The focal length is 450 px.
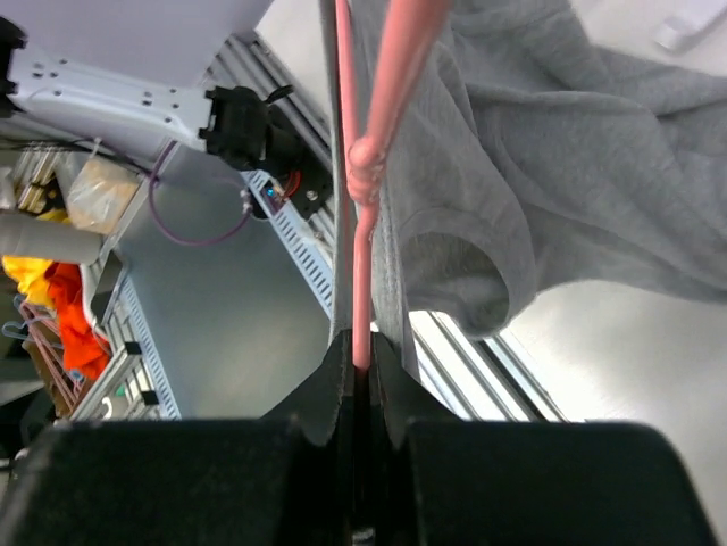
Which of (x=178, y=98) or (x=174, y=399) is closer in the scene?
(x=178, y=98)

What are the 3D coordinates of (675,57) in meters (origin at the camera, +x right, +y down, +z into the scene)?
(0.275, -0.197, 0.393)

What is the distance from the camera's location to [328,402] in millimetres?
83

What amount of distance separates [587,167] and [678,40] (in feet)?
0.41

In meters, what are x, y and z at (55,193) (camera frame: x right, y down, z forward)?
(-0.818, -0.219, 1.149)

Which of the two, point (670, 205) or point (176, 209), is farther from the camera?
point (176, 209)

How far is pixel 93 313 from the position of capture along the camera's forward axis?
0.91 m

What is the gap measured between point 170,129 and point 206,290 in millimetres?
296

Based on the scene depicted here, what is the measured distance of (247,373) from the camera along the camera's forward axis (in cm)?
65.0

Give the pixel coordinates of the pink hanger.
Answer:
(361,274)

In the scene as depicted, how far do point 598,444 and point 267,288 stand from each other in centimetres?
63.6

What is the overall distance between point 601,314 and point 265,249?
0.45 m

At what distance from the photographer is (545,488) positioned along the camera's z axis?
0.099 feet

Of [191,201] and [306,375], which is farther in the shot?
[191,201]

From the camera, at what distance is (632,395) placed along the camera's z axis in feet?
1.25

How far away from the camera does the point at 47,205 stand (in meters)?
1.17

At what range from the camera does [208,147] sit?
522mm

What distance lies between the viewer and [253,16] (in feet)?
2.54
